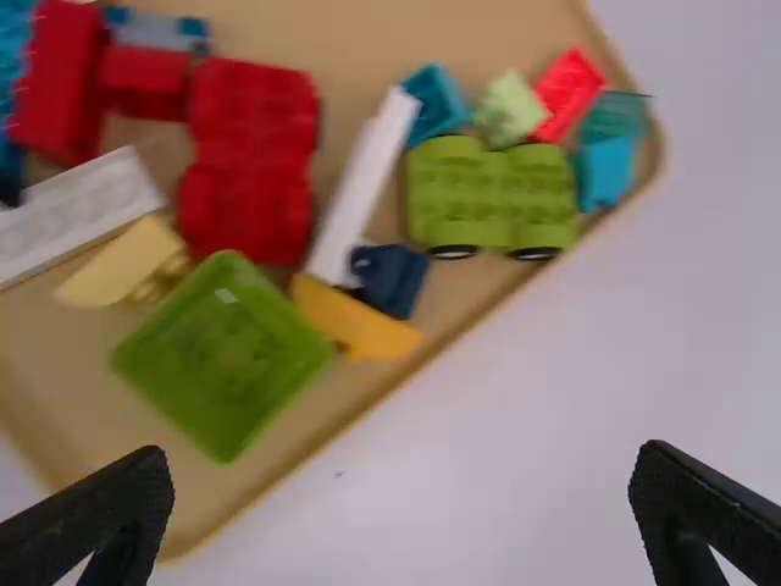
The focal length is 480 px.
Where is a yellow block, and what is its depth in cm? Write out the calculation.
Location: (370, 335)
Edge pixels: (292, 297), (404, 354)
Size in the image = sqrt((404 - 292)**2 + (354 - 297)**2) = 126 px
Real size ~ 5.7 cm
Distance from the camera = focal length * real size / size in the image = 480 * 5.7 / 126 = 21.7 cm
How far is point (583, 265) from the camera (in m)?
0.29
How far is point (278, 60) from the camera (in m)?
0.25
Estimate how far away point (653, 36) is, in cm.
32.7
